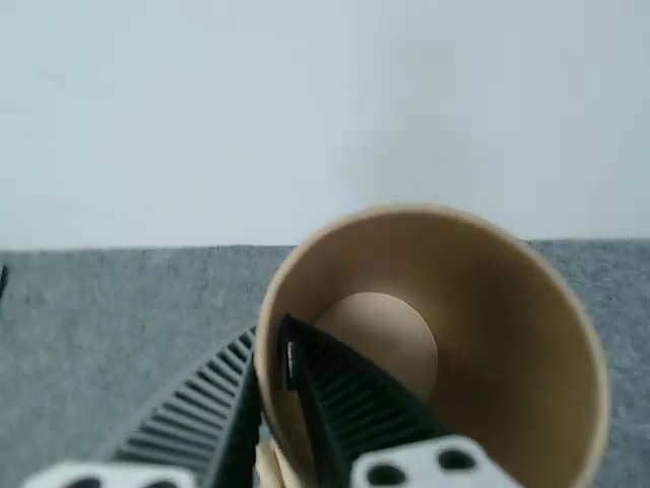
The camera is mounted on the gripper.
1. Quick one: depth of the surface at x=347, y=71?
~284mm.
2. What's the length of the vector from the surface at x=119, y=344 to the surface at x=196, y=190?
~129mm.
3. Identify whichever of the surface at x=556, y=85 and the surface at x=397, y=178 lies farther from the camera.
The surface at x=397, y=178.
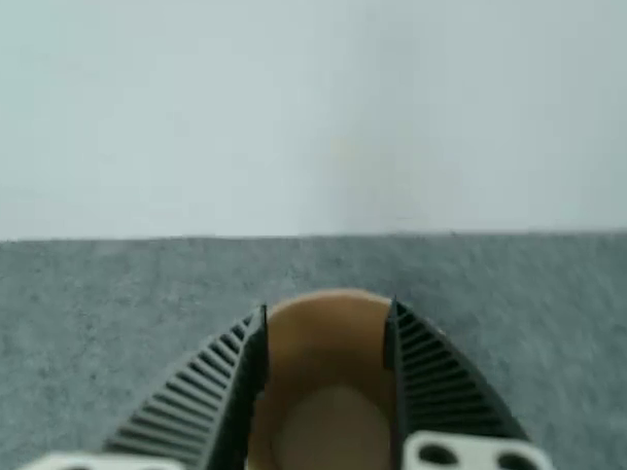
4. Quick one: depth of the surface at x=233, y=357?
~102mm.
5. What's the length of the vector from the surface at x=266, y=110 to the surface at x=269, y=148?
~33mm.
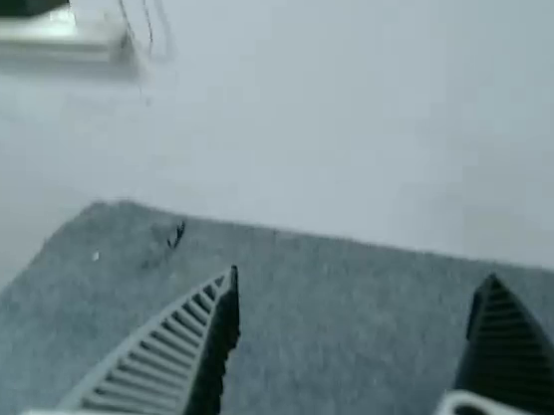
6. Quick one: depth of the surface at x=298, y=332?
~416mm.
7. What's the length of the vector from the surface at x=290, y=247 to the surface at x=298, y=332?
~98mm.
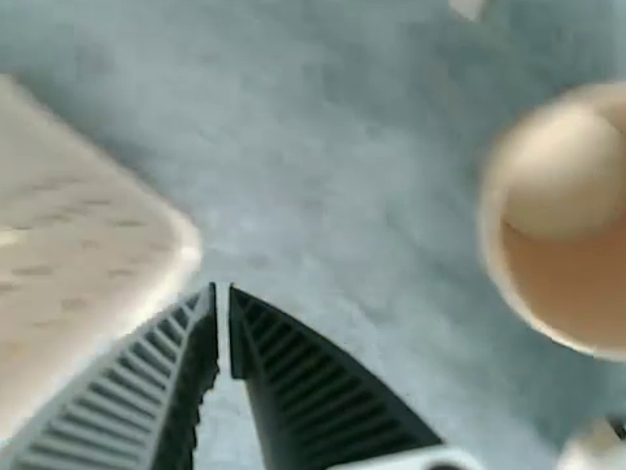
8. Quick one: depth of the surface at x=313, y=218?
~237mm.
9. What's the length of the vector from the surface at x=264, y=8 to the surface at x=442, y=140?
~81mm.
